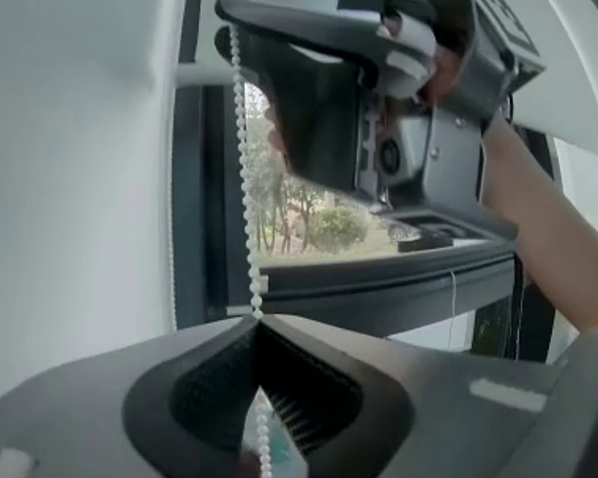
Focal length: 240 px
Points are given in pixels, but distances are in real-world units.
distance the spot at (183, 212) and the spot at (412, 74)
8.7 in
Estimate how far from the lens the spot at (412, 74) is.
4.0 in
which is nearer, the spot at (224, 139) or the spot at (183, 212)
the spot at (183, 212)
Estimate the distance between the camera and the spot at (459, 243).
15.1 in
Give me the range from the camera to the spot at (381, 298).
13.2 in
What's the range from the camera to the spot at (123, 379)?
2.1 in
